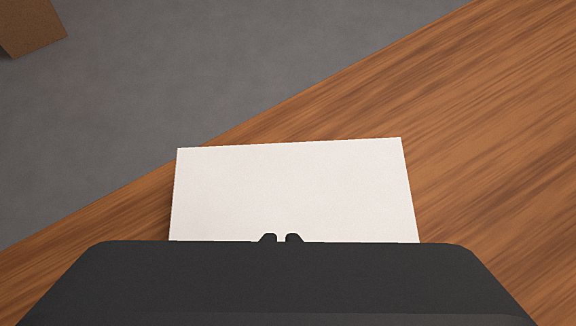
Say whether the box at (294, 192) is located less than 70 cm from the camera that shot this. (Y/N)
Answer:
Y
Say whether the spot at (424, 187) is located less than 20 cm from the camera that shot this. (Y/N)
Answer:
N
Say whether the spot at (235, 39) is located less than 240 cm from the camera that shot this. (Y/N)
Answer:
Y
